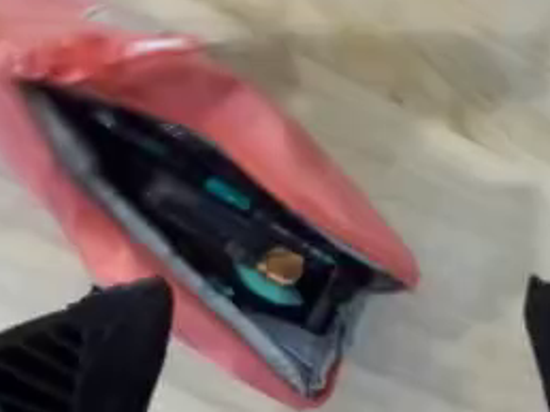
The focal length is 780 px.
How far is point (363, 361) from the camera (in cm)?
42.5
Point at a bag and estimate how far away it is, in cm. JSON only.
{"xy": [195, 195], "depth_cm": 35.8}
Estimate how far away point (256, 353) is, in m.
0.339
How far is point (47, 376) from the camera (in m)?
0.145
